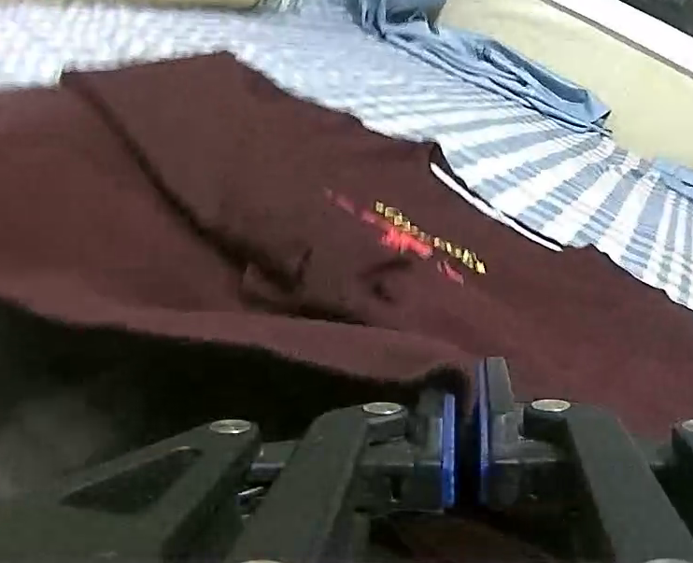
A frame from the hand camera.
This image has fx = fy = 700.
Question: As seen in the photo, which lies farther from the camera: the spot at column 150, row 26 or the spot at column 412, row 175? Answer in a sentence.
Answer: As for the spot at column 150, row 26 and the spot at column 412, row 175, the farther away is the spot at column 150, row 26.

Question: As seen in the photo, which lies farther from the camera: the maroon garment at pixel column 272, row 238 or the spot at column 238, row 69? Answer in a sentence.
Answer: As for the maroon garment at pixel column 272, row 238 and the spot at column 238, row 69, the farther away is the spot at column 238, row 69.

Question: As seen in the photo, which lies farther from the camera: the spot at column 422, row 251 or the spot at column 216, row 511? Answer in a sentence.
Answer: As for the spot at column 422, row 251 and the spot at column 216, row 511, the farther away is the spot at column 422, row 251.

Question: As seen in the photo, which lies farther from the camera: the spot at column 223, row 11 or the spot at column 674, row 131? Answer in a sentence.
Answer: As for the spot at column 223, row 11 and the spot at column 674, row 131, the farther away is the spot at column 674, row 131.

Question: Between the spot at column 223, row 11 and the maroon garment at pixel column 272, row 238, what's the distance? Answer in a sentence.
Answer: Going straight from the spot at column 223, row 11 to the maroon garment at pixel column 272, row 238 covers 82.0 cm.

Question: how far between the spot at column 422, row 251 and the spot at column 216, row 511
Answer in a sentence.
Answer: distance from the spot at column 422, row 251 to the spot at column 216, row 511 is roughly 46.7 cm

